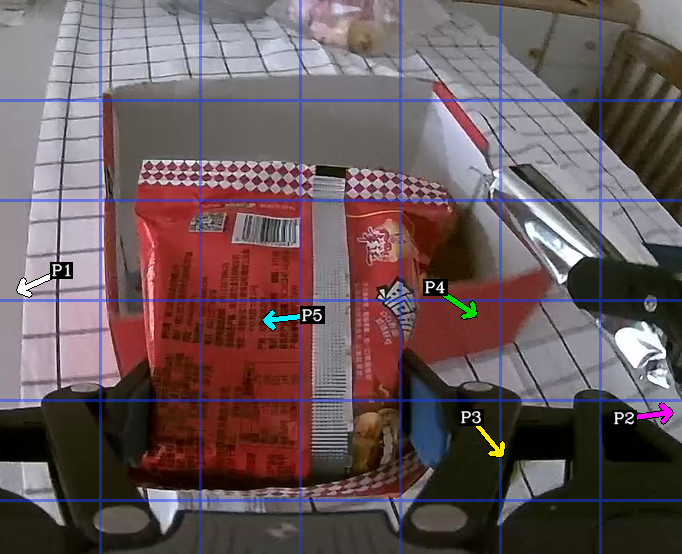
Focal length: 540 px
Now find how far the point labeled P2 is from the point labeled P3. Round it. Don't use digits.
forty-two centimetres
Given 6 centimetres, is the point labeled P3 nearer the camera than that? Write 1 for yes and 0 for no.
0
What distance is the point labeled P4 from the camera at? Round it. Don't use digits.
thirty-three centimetres
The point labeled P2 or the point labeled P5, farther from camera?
the point labeled P2
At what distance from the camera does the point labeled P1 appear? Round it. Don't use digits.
thirty-five centimetres
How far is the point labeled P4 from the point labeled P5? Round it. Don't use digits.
twenty-two centimetres
